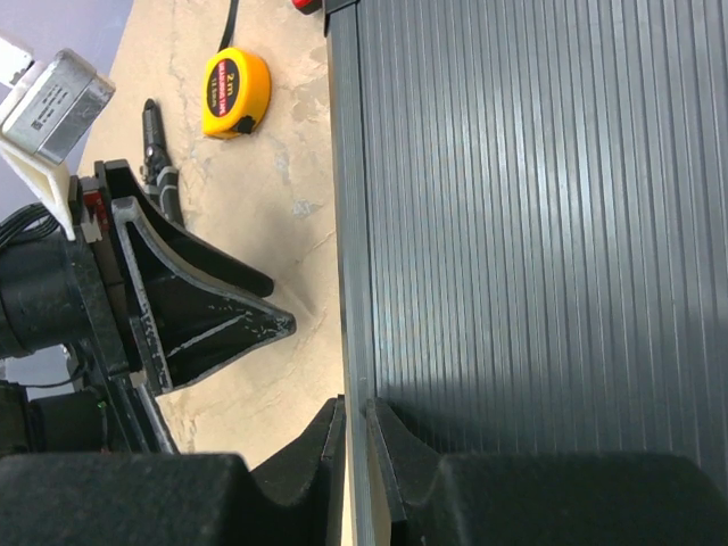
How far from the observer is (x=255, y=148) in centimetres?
35.2

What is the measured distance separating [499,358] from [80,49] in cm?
54.8

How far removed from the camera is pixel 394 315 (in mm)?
145

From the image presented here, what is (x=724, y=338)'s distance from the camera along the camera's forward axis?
0.100 meters

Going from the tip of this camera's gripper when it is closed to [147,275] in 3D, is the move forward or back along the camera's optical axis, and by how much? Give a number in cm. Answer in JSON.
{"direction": "forward", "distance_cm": 8.7}

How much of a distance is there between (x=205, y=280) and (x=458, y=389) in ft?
0.523

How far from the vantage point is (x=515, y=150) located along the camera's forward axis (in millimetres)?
125

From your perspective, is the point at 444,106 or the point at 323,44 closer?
the point at 444,106

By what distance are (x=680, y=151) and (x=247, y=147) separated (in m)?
0.303

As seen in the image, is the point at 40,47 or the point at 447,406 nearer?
the point at 447,406

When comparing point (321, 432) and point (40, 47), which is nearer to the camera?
point (321, 432)

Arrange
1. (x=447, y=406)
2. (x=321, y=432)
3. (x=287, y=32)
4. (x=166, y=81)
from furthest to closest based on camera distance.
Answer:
(x=166, y=81) > (x=287, y=32) > (x=447, y=406) > (x=321, y=432)

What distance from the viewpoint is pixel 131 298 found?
23.0 centimetres

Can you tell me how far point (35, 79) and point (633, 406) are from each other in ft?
0.767

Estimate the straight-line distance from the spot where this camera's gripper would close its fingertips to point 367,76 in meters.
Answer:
0.098

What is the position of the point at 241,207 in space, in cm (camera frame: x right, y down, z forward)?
(-9.0, -4.8, 36.3)

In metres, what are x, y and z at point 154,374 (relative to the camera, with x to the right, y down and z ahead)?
(-0.104, 0.050, 0.242)

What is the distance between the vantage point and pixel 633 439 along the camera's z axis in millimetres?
110

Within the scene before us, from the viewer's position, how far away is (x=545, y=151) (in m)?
0.121

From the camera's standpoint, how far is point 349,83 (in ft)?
0.508

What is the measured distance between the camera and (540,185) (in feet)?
0.398

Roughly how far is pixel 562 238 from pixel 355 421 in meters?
0.078

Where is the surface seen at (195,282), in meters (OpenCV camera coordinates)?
(-0.084, 0.005, 0.245)

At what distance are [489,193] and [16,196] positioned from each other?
2.092 ft

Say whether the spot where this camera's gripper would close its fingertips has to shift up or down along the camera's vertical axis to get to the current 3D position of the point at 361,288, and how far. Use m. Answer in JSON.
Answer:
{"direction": "up", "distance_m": 0.033}

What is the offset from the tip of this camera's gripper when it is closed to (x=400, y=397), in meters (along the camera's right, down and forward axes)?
(0.013, -0.002, -0.004)

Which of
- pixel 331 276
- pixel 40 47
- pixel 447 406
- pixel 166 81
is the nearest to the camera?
pixel 447 406
